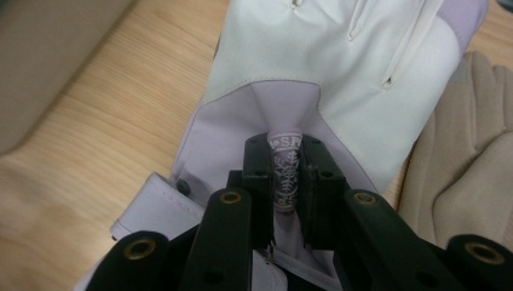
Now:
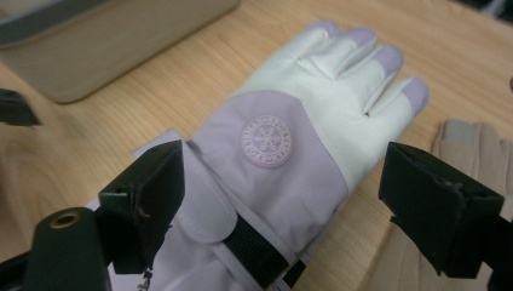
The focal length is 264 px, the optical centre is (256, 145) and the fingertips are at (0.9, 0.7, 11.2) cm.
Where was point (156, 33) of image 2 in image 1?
[77, 34]
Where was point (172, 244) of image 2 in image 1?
out of view
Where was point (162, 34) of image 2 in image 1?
[85, 32]
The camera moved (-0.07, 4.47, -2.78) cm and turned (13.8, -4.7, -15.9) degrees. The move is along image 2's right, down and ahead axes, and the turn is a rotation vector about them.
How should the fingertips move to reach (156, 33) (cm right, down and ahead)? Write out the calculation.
In image 1: (77, 34)
Lens distortion: small
Corrected for the turn = (77, 34) rotated by (-13.8, 4.7, 15.9) degrees = (144, 70)
Shift in y = 70 − 33 = 37 px
Pixels from centre = 70 − 145 = -75 px
Depth = (focal length × move down − pixels from centre × move ahead) ÷ shift = (264 × 4.47 − (-75) × (-2.78)) ÷ 37 = (1180.08 − 208.5) ÷ 37 = 971.58 ÷ 37 = 26.3 cm
Right of the camera = (x − centre x) × depth ÷ focal length = (156 − 256) × 26.3 ÷ 264 = -10.0 cm
Down from the camera = (y − centre y) × depth ÷ focal length = (33 − 145) × 26.3 ÷ 264 = -11.2 cm
From the fingertips = (right, down, depth) − fingertips = (-10.0, -11.2, 26.3) − (0.9, 0.7, 11.2) = (-10.9, -11.9, 15.1) cm
Between the fingers? no
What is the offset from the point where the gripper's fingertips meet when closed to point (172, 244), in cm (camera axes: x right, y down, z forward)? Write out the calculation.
In image 1: out of view, so can't triangulate
Depth by eye ≈ 12.9 cm
Right of the camera = (x − centre x) × depth ÷ focal length = (172 − 256) × 12.9 ÷ 264 = -4.1 cm
Down from the camera = (y − centre y) × depth ÷ focal length = (244 − 145) × 12.9 ÷ 264 = 4.8 cm
From the fingertips = (right, down, depth) − fingertips = (-4.1, 4.8, 12.9) − (0.9, 0.7, 11.2) = (-5.0, 4.1, 1.7) cm
Between the fingers? no
